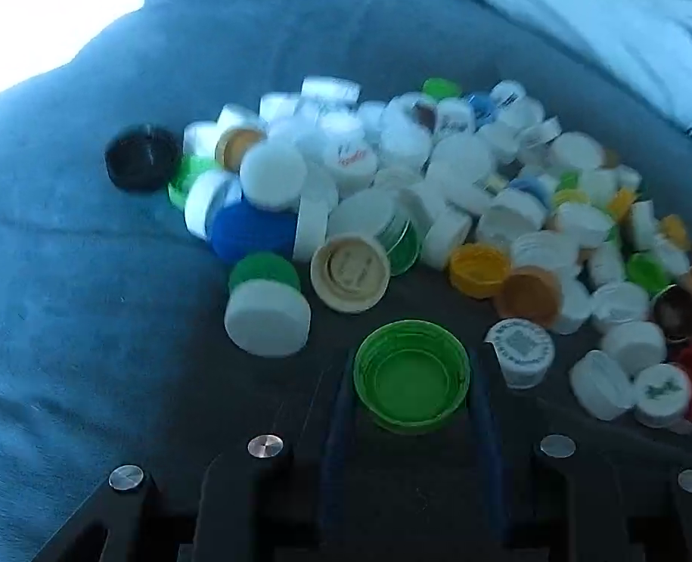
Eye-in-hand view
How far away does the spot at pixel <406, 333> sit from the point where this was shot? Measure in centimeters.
12 centimeters

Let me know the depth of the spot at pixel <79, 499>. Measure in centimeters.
13 centimeters

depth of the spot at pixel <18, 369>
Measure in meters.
0.15 meters

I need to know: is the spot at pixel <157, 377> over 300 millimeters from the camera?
no

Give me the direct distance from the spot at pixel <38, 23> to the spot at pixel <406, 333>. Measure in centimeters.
48 centimeters

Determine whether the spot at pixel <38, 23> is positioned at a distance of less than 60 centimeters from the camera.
yes

